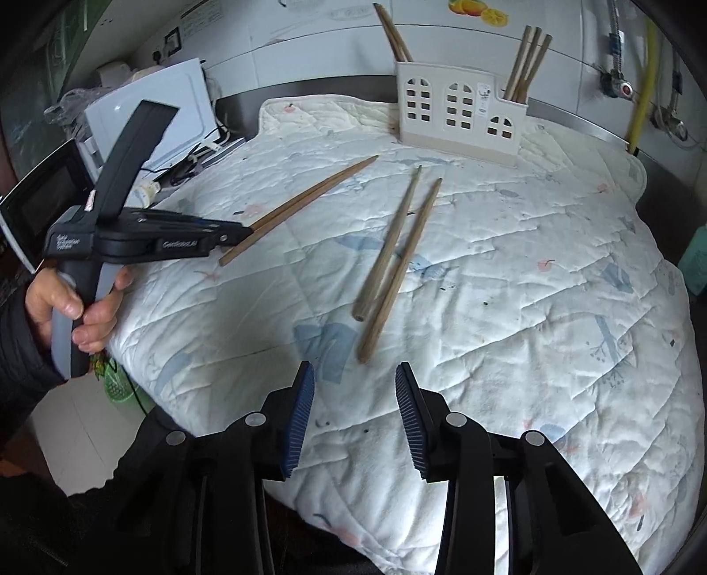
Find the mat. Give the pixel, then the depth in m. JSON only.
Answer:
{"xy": [553, 288], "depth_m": 0.172}

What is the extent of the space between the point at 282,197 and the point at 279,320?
169 millimetres

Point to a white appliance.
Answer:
[183,94]

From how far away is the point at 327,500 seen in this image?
0.105 meters

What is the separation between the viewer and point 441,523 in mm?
91

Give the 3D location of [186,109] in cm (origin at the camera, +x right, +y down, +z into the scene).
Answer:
(-37.2, -42.9, 41.1)

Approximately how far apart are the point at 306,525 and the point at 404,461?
61 mm

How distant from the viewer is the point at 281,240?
0.232 m

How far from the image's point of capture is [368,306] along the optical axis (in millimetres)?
173

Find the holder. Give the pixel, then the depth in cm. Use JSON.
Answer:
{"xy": [460, 111], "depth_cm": 29.0}

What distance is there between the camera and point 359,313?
0.171 m

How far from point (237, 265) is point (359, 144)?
11.51 inches

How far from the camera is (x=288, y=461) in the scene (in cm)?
6.7

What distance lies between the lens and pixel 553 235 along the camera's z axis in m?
0.214

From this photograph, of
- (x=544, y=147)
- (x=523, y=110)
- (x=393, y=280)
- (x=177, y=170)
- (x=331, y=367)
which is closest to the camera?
(x=331, y=367)

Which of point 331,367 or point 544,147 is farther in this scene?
point 544,147

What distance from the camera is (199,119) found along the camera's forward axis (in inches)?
17.89

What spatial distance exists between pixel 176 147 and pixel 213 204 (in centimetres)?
34.2

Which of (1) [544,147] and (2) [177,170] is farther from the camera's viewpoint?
(2) [177,170]

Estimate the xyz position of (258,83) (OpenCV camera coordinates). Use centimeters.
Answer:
(-22.2, -50.9, 45.9)
